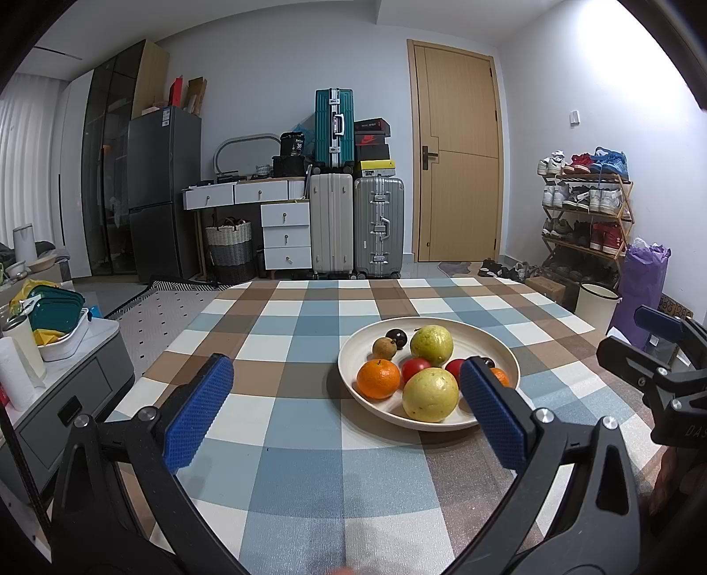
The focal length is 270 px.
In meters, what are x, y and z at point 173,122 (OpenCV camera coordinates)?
(-1.309, -1.166, 1.504)

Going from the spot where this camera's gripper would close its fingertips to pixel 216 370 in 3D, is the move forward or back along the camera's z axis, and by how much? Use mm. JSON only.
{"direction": "back", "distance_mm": 40}

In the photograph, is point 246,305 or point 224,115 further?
point 224,115

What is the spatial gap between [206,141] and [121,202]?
97.9cm

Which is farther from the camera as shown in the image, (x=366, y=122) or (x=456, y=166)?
(x=456, y=166)

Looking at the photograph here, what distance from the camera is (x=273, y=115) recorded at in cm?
198.1

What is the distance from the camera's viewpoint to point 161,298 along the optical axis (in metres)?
1.601

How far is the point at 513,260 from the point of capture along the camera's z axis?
86.68 inches

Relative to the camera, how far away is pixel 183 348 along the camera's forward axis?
0.316 m

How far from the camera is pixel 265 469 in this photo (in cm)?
16.2

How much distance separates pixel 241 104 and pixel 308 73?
0.650m

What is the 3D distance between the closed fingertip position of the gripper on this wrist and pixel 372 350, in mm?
179

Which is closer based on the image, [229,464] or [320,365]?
[229,464]

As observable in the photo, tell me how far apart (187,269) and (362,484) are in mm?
2203

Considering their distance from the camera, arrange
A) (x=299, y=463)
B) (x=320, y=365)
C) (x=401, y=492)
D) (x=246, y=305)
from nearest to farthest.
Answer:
1. (x=401, y=492)
2. (x=299, y=463)
3. (x=320, y=365)
4. (x=246, y=305)

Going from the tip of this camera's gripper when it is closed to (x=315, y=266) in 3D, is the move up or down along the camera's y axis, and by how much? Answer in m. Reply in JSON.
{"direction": "up", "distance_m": 0.111}

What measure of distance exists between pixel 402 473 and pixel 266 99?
2.546 metres

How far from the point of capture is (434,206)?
7.508ft

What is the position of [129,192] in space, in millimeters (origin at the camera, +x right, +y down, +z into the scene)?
(-1772, -691, 1619)

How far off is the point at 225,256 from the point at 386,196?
3.998ft

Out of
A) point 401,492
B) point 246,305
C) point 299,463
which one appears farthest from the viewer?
point 246,305

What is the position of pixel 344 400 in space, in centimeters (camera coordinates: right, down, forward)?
(-0.2, 12.0, 24.5)

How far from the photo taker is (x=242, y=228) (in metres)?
1.840

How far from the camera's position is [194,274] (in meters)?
2.017

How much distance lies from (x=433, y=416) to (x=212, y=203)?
1.946 metres

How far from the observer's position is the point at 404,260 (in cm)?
241.4

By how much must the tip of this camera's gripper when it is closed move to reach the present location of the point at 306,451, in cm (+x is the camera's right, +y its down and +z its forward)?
(-3.1, 10.5, 5.3)
